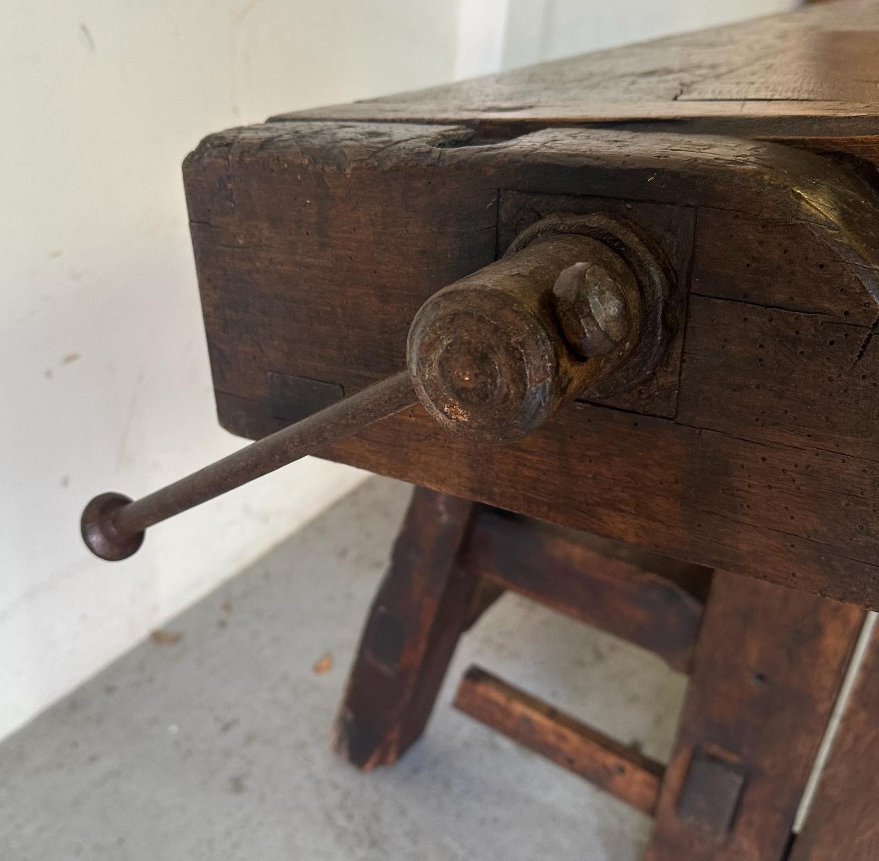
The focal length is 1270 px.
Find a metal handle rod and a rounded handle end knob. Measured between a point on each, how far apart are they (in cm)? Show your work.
Metal handle rod: pixel (237, 469), depth ≈ 74.6 cm
Rounded handle end knob: pixel (106, 530), depth ≈ 82.0 cm
Offset in the image plane ≈ 10.5 cm
Depth offset = 82.0 − 74.6 = 7.4 cm
Total distance = √(offset in the image plane² + depth offset²) = √(10.5² + 7.4²) = 12.8 cm
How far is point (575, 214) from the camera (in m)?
0.674
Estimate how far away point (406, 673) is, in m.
1.221
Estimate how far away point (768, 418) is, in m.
0.670
